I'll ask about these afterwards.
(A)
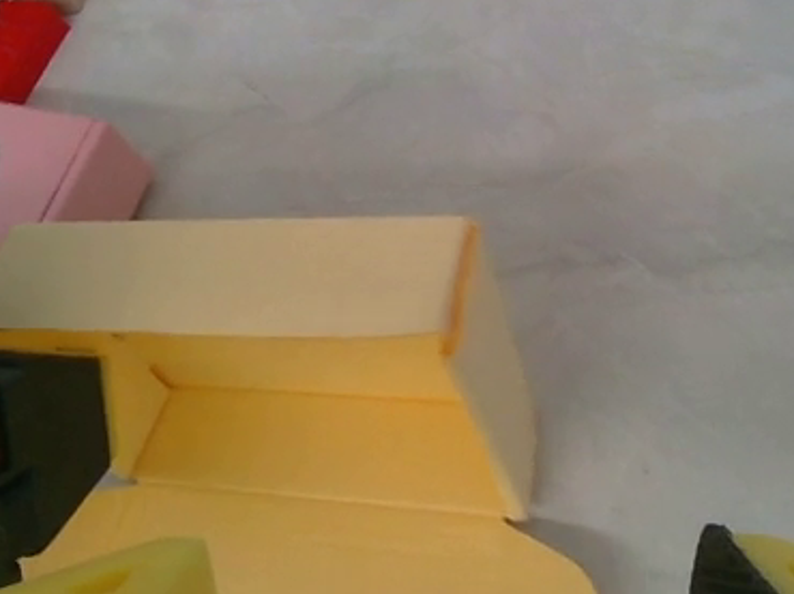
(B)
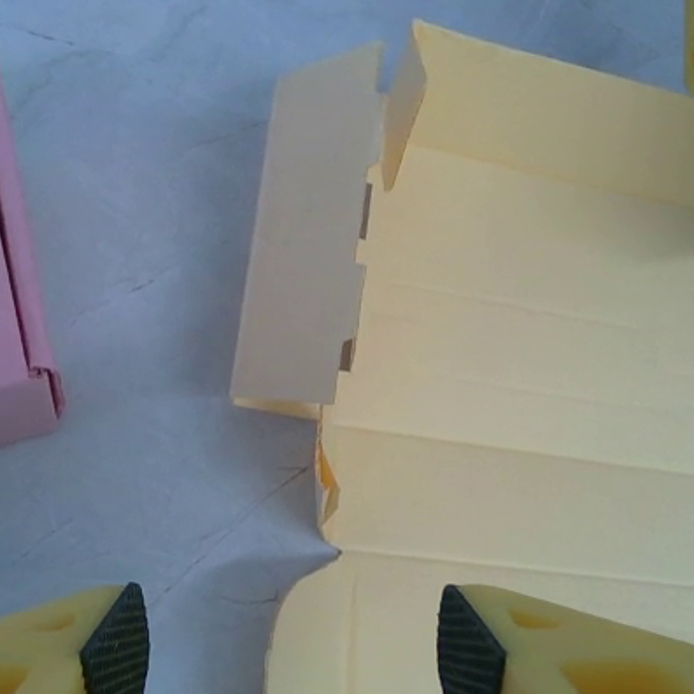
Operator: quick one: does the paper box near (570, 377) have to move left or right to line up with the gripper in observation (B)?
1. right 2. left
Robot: 2
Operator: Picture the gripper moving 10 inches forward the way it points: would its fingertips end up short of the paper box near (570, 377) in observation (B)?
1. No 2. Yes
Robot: 1
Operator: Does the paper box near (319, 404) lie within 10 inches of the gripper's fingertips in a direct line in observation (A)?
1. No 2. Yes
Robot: 2
